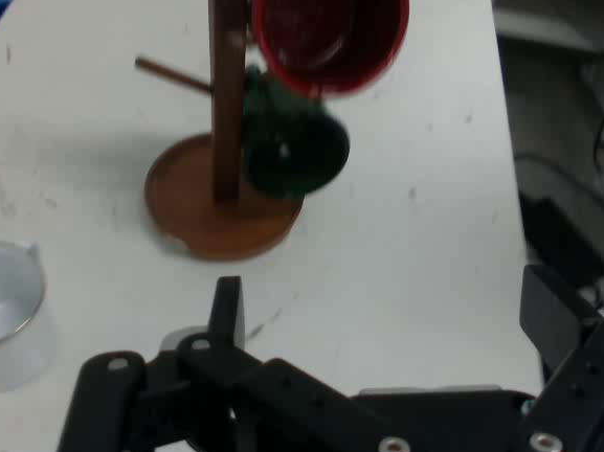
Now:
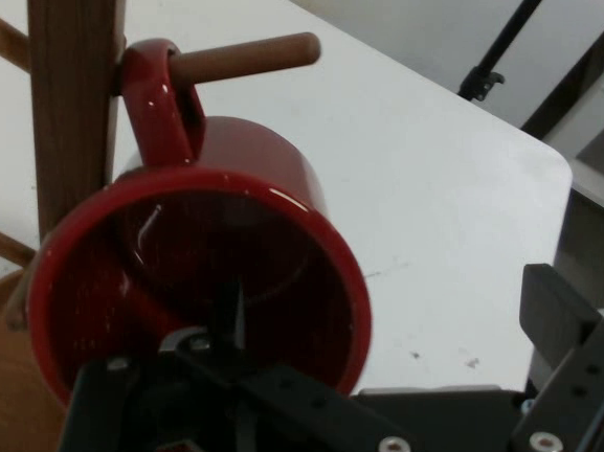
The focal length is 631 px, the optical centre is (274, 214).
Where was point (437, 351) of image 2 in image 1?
[435, 127]
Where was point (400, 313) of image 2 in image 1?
[402, 114]
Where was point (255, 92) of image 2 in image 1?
hidden
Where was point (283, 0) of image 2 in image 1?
out of view
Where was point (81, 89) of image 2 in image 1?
out of view
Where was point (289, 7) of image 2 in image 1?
out of view
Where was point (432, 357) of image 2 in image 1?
[434, 131]
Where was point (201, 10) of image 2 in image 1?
out of view
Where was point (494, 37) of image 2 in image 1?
out of view
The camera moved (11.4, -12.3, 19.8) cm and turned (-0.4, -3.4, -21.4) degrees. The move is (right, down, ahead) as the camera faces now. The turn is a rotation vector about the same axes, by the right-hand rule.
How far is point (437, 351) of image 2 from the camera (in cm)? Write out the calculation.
Same point in image 1: (435, 127)
Lens distortion: small
Without the rotation = (435, 127) rotated by (0.4, 3.4, 21.4) degrees = (497, 194)
Disparity in y = 194 - 351 = -157 px
Pixels from centre = 194 - 214 = -20 px
Depth = (focal length * move down - pixels from centre * move ahead) / disparity = (631 * (-12.3) - (-20) * 19.8) / (-157) = (-7761.3 - (-396)) / (-157) = -7365.3 / (-157) = 46.9 cm
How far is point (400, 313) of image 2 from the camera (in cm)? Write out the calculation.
Same point in image 1: (402, 114)
Lens distortion: small
Without the rotation = (402, 114) rotated by (0.4, 3.4, 21.4) degrees = (470, 169)
Disparity in y = 169 - 313 = -144 px
Pixels from centre = 169 - 214 = -45 px
Depth = (focal length * move down - pixels from centre * move ahead) / disparity = (631 * (-12.3) - (-45) * 19.8) / (-144) = (-7761.3 - (-891)) / (-144) = -6870.3 / (-144) = 47.7 cm
